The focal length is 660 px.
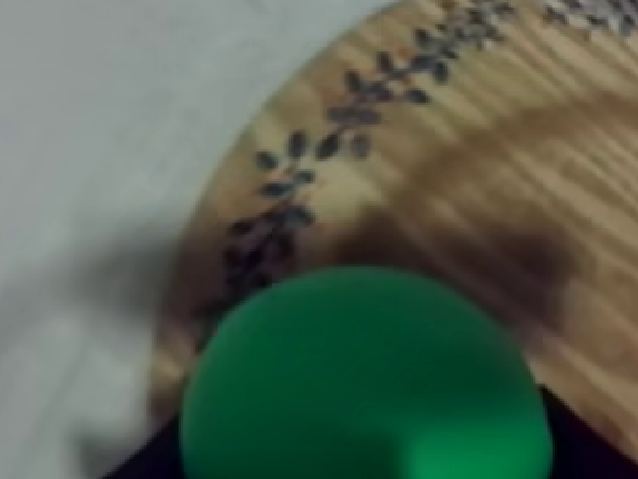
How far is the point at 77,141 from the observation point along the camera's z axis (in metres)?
0.257

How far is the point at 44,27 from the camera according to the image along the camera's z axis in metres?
0.257

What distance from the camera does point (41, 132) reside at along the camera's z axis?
0.854ft

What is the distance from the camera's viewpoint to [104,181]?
10.00 inches

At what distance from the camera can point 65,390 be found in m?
0.259

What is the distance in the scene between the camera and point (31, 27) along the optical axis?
258 millimetres

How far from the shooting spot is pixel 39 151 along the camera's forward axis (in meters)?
0.261
